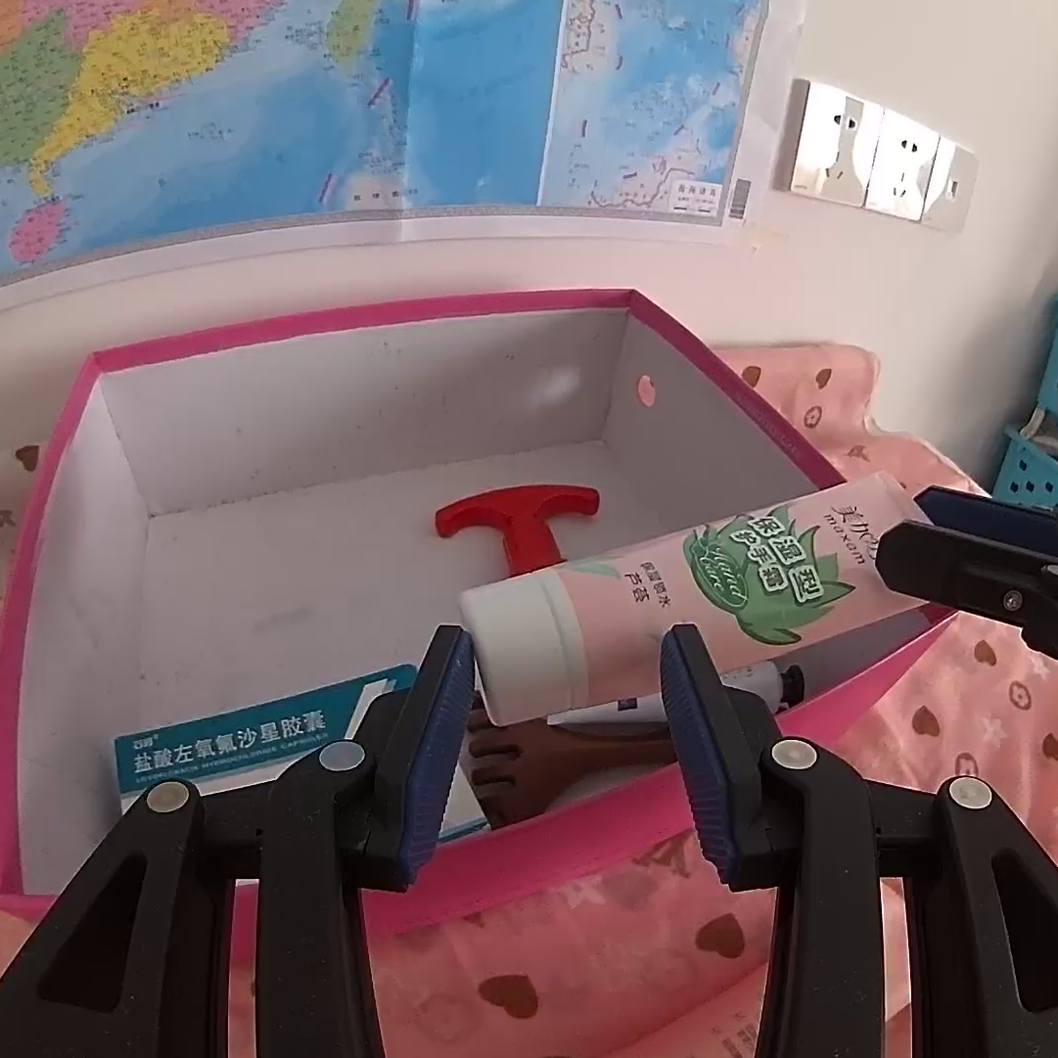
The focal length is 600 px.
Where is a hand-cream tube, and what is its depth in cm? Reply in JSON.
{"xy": [765, 582], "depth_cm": 13.9}
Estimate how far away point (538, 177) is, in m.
0.298
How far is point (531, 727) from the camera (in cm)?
22.7
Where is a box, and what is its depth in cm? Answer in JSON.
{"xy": [227, 538], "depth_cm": 28.0}
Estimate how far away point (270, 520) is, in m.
0.294
